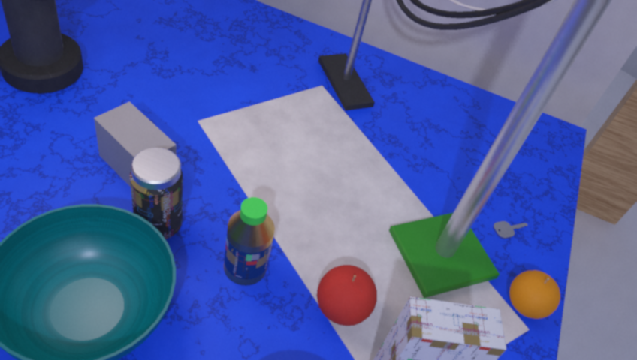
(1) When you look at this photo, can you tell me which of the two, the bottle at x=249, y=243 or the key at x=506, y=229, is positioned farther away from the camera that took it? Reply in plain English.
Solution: Farther: the key
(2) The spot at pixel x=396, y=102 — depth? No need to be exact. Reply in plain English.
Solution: That's 103 cm.
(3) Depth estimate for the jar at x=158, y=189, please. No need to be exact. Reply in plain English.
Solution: Somewhere near 69 cm.
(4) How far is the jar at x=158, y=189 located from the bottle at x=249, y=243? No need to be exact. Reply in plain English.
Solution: ~12 cm
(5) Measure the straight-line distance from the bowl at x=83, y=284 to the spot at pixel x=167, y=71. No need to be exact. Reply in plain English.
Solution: 40 cm
